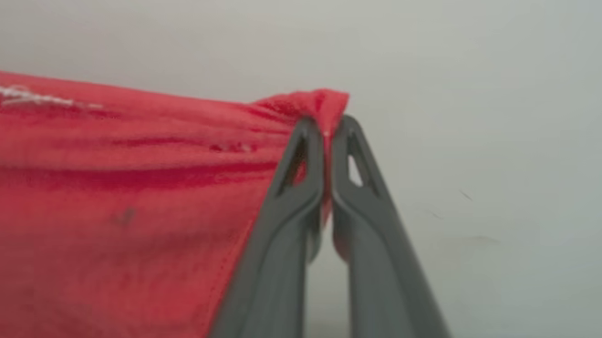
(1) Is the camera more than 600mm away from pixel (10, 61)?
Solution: No
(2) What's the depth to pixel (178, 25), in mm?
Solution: Somewhere near 323mm.
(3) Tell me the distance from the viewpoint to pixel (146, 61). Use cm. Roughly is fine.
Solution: About 34cm.
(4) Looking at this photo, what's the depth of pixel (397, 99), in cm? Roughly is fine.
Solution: 34cm or so.
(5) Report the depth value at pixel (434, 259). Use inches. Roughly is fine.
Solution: 17in from the camera.
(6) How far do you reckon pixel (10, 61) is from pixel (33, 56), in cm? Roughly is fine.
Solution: About 2cm, straight-line.
